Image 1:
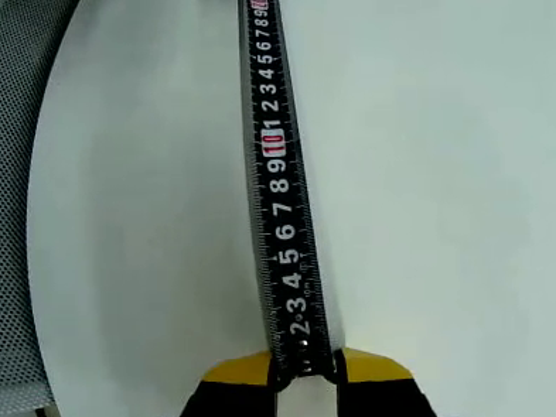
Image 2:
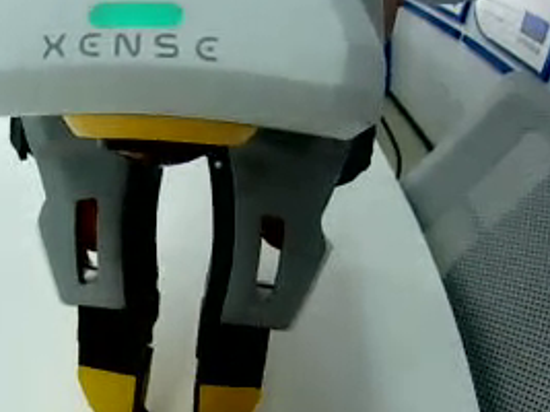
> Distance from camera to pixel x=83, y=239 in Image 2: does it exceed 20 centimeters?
No
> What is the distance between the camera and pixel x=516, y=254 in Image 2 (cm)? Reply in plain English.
28.6 centimeters, roughly.
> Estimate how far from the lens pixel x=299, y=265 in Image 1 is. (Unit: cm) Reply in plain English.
11.7 centimeters or so.
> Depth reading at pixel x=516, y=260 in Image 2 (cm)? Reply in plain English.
Close to 28.3 centimeters.
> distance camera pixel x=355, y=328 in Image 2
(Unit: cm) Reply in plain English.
Approximately 22.9 centimeters.
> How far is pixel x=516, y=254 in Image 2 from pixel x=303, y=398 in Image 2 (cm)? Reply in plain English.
Roughly 20.1 centimeters.
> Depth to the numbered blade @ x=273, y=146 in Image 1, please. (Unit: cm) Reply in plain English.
The depth is 12.8 centimeters.
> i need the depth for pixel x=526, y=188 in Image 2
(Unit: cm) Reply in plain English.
Somewhere near 30.2 centimeters.
